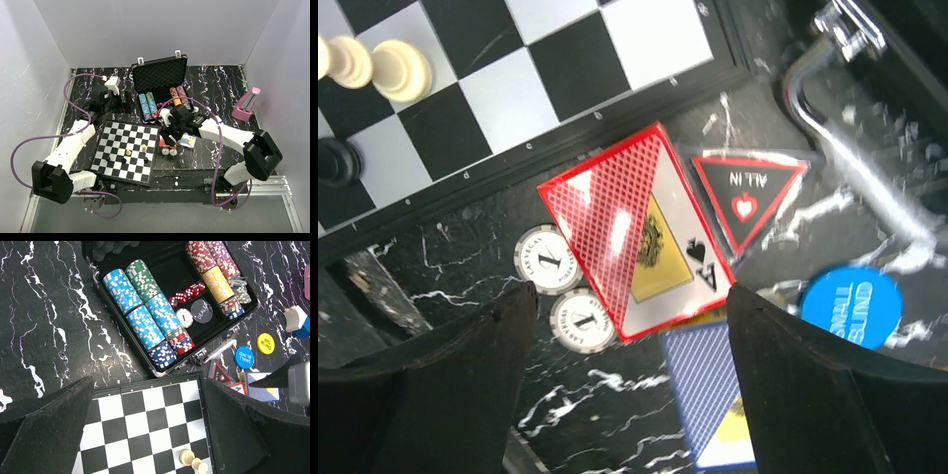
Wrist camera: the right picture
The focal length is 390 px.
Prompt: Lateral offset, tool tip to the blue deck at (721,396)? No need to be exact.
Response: 0.05 meters right.

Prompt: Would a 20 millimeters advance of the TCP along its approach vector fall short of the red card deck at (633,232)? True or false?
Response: True.

